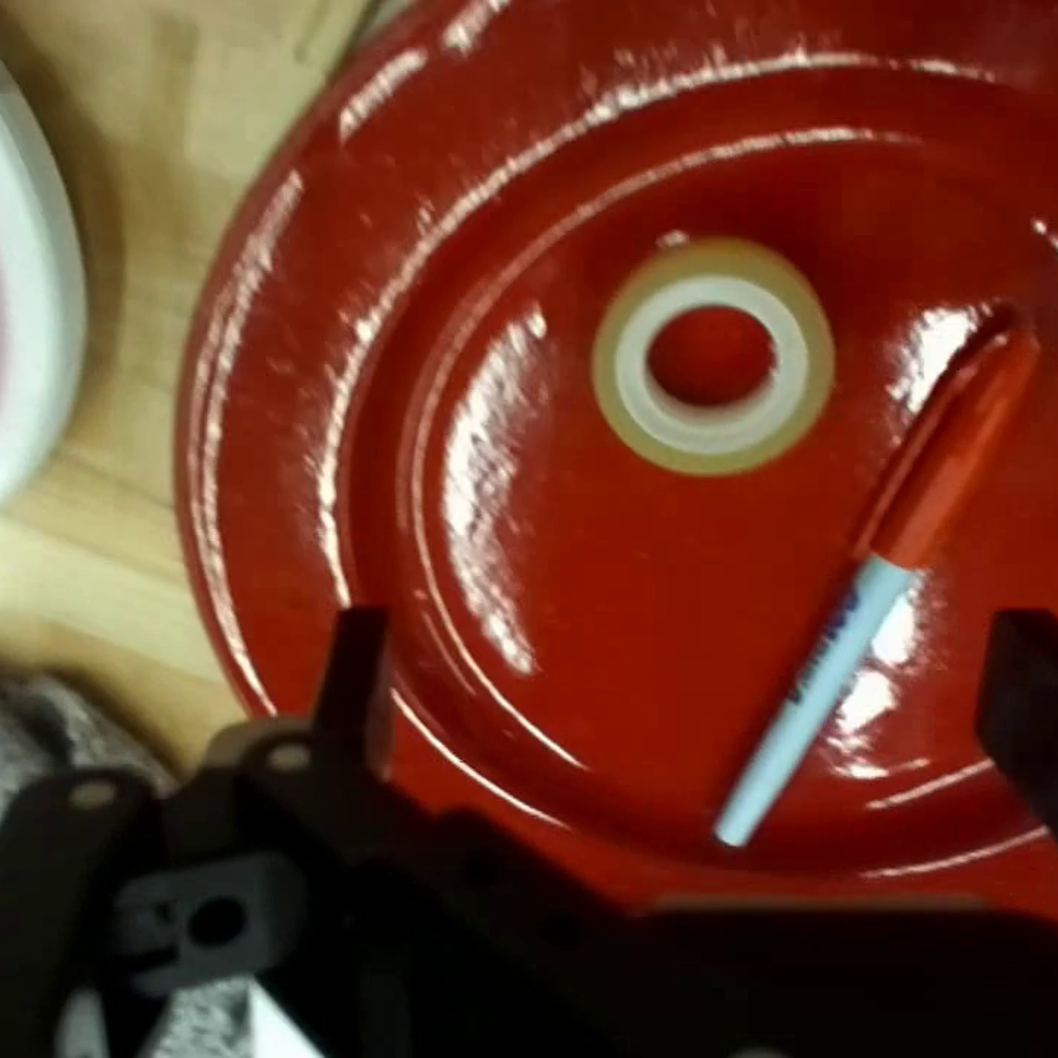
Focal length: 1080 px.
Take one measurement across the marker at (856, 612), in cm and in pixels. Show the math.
Actual size ≈ 13.8 cm
Endpoints: (728, 844), (1018, 322)
Size in the image = √((1018 - 728)² + (844 - 322)²) = 597 px
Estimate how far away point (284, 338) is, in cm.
21.6
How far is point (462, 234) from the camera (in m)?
0.207
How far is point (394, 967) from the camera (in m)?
0.093
